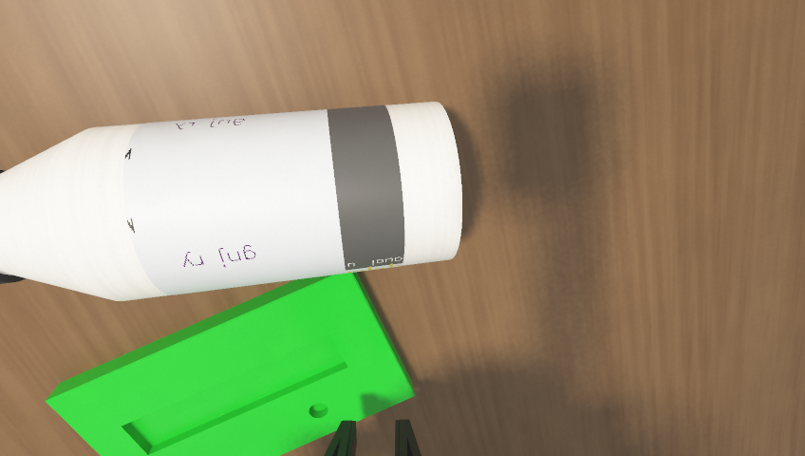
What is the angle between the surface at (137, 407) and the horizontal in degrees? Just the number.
0
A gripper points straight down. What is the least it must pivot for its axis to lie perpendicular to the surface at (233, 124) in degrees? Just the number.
74
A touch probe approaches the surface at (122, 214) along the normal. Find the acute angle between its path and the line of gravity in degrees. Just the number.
18
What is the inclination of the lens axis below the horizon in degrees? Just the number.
67
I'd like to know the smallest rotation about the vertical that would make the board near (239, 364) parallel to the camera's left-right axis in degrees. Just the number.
22
